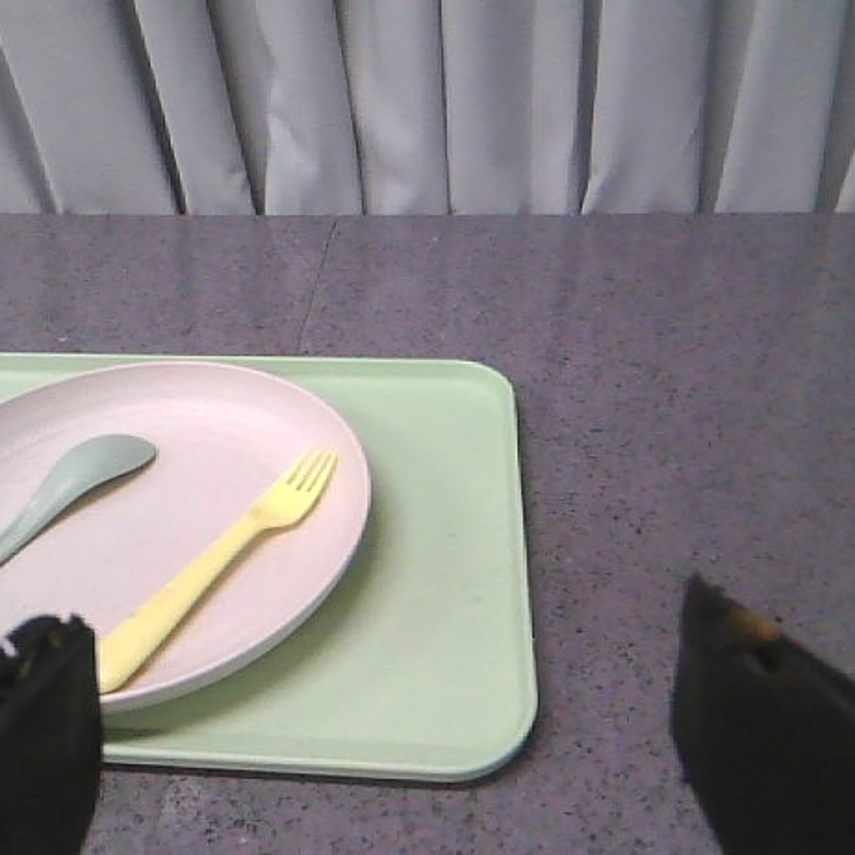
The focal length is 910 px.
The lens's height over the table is 299 millimeters.
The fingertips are 205 millimeters off the table.
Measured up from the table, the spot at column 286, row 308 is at 0 millimeters.
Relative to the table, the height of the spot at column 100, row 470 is 19 millimeters.
